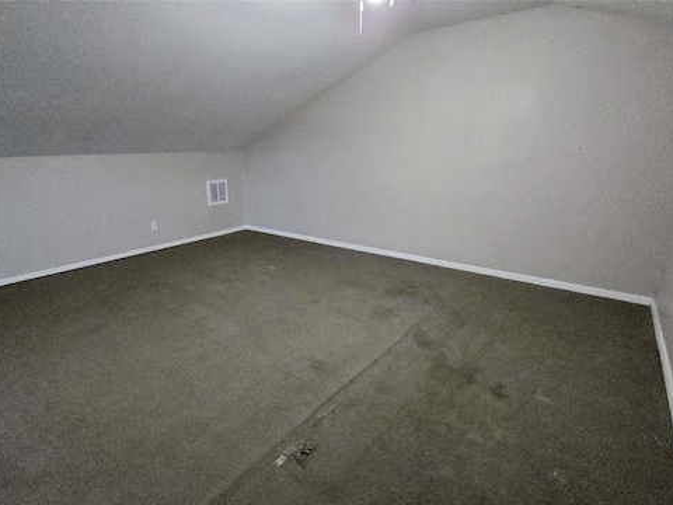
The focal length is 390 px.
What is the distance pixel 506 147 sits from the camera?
3.64 m

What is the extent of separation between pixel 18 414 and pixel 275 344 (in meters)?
1.38

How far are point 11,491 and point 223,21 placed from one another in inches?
100

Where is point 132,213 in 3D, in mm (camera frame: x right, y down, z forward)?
(-2311, -436, 4210)

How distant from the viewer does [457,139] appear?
12.6ft

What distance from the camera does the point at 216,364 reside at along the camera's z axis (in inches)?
89.8

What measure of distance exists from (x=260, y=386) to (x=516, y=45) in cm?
343

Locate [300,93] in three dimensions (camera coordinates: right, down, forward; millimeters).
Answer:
(-395, -1706, 4138)

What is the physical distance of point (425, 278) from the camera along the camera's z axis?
3.84 m

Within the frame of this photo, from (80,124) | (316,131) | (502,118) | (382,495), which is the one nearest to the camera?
(382,495)

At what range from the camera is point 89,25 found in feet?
6.20

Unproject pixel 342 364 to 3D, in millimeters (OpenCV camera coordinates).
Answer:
(31, 672, 2346)

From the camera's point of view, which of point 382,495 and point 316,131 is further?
point 316,131

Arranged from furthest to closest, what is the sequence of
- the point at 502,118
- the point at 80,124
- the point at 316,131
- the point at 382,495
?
1. the point at 316,131
2. the point at 502,118
3. the point at 80,124
4. the point at 382,495

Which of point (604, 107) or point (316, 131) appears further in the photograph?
point (316, 131)

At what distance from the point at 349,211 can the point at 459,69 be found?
1.84m

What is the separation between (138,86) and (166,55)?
0.42m

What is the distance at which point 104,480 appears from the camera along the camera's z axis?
1.47 meters

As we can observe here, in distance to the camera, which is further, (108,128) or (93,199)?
(93,199)

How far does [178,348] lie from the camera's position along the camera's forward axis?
7.93ft

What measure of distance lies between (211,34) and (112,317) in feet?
6.88

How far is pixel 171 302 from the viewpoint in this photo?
310 cm

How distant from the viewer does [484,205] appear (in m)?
3.86
